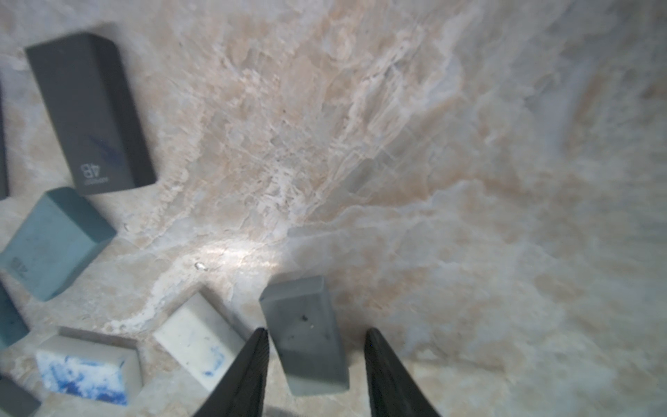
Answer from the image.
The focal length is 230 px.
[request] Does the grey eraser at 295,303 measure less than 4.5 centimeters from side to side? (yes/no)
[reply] yes
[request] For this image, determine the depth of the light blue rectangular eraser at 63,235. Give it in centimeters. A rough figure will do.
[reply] 9 centimeters
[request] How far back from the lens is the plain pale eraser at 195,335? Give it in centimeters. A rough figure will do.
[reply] 9 centimeters
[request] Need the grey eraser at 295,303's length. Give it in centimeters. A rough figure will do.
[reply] 5 centimeters
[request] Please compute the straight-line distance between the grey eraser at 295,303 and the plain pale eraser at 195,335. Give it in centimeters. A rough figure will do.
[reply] 5 centimeters
